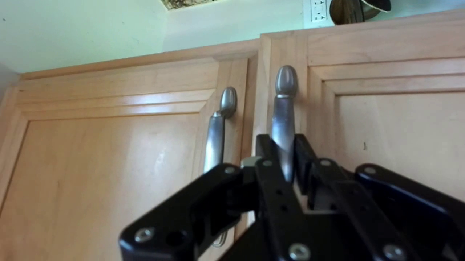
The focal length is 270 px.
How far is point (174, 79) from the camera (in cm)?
26.5
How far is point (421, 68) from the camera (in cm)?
19.1
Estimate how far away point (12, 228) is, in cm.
28.5
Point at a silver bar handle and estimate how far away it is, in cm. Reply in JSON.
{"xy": [283, 124], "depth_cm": 17.0}
